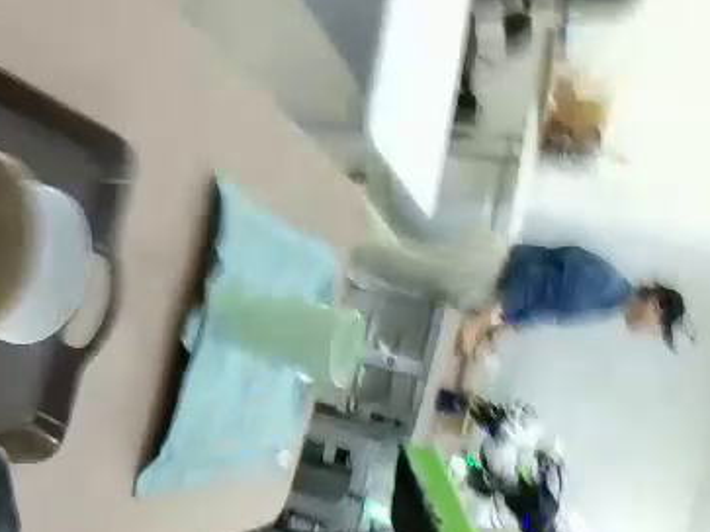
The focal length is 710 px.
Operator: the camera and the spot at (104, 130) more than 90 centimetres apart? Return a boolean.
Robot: false
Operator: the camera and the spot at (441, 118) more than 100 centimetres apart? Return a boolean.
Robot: true
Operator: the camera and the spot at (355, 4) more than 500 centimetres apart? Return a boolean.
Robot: false
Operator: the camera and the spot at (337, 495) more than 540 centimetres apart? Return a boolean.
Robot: false
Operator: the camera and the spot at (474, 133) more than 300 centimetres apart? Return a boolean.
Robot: true
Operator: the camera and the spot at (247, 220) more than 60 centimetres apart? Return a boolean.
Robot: true
